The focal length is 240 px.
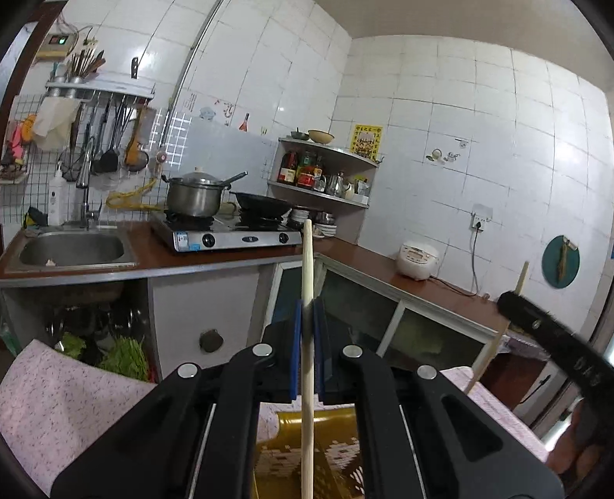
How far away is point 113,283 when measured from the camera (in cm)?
62.3

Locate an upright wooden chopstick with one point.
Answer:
(306, 328)

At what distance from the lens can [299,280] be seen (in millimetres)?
1310

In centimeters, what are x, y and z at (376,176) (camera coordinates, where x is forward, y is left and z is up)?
(169.4, -52.1, 54.4)

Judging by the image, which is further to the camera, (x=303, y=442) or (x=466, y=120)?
(x=466, y=120)

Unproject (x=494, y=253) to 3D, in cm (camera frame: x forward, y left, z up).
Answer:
(119.9, -120.6, -3.0)

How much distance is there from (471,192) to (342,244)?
3.237ft

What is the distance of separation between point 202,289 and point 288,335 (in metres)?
0.910

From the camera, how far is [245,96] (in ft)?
4.020

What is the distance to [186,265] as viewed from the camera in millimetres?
729

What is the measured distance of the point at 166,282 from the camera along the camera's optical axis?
736 millimetres

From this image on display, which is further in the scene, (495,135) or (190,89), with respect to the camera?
(495,135)

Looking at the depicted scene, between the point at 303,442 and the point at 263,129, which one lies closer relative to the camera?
the point at 303,442

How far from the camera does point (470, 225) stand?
129.6 cm

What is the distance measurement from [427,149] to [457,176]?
11.13 inches

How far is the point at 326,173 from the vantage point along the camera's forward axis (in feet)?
5.827

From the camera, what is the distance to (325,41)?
1.451 m

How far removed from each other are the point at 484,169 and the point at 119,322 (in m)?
2.293
